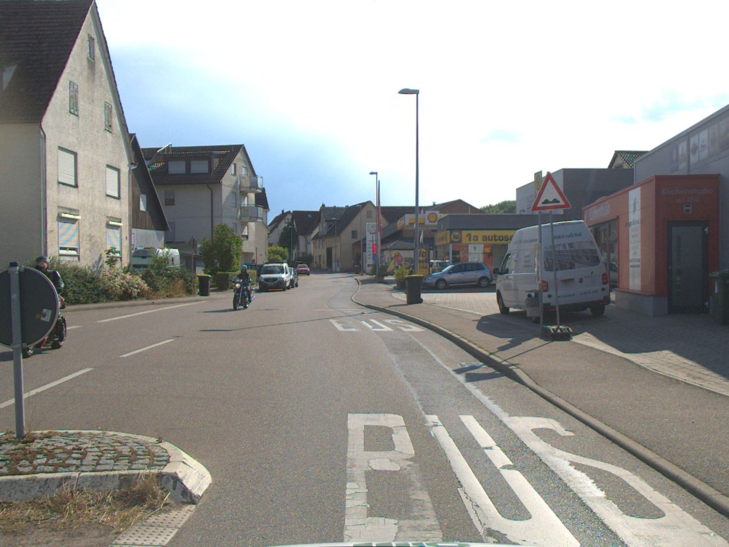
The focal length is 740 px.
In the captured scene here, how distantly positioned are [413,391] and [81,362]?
5861 mm

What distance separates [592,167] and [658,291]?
30451 mm

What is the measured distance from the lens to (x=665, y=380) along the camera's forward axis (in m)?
9.78

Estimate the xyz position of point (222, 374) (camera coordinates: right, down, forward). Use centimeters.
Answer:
(-207, 141, 1079)

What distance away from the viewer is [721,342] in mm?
12451

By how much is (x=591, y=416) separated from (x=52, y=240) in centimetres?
2597

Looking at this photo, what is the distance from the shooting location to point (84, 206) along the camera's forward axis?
3228 centimetres

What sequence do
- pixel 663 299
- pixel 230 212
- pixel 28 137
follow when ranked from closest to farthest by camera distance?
pixel 663 299 < pixel 28 137 < pixel 230 212

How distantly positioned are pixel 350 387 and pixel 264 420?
7.44ft

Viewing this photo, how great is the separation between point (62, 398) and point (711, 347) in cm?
995

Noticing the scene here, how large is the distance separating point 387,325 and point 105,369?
9.66 m

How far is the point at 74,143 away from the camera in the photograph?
3125 centimetres

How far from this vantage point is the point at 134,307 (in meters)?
28.3

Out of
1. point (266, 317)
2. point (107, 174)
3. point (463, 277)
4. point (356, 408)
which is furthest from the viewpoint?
point (463, 277)

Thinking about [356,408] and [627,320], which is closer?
[356,408]

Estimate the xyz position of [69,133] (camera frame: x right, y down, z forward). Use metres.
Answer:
(-12.30, -5.53, 30.72)

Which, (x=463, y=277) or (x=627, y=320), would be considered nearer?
(x=627, y=320)

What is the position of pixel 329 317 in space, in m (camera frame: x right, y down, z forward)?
(-1.08, 1.30, 22.81)

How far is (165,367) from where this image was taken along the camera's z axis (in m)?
11.5

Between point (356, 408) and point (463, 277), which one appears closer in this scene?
point (356, 408)

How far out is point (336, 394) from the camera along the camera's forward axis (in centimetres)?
904

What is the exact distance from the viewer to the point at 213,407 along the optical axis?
8191mm

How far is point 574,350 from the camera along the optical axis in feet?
41.9
